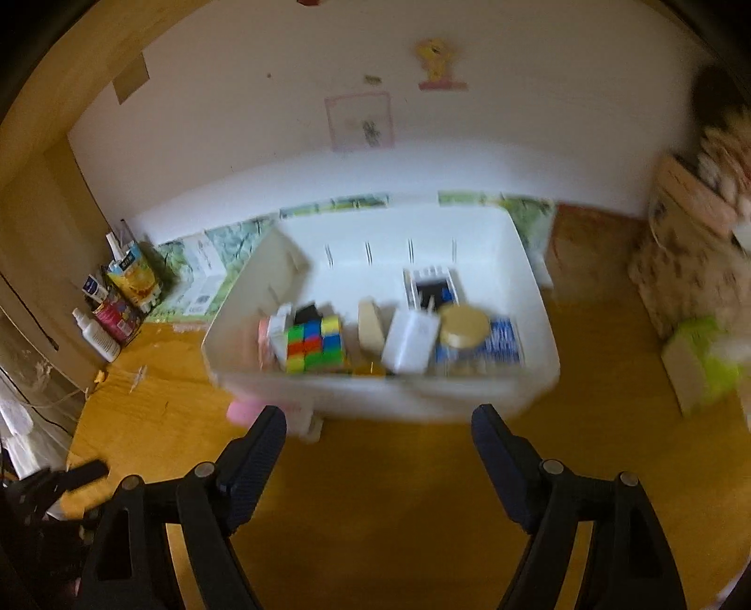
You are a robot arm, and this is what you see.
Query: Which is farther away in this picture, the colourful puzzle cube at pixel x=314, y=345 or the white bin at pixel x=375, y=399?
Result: The colourful puzzle cube.
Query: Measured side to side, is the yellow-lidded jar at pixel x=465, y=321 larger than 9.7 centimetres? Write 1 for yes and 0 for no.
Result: 0
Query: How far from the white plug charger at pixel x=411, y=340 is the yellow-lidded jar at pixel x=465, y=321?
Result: 5.7 centimetres.
